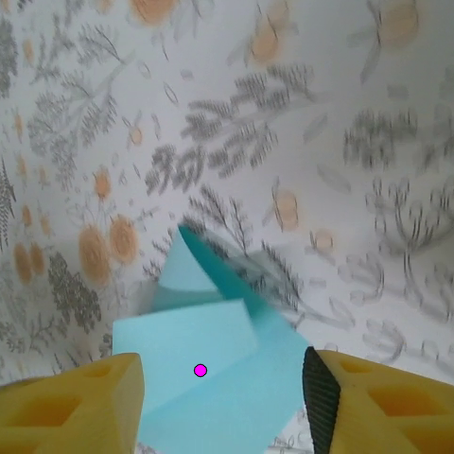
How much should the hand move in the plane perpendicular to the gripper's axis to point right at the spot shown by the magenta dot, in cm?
left: 1.0, down: 6.5

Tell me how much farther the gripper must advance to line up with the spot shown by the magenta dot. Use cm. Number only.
6.1

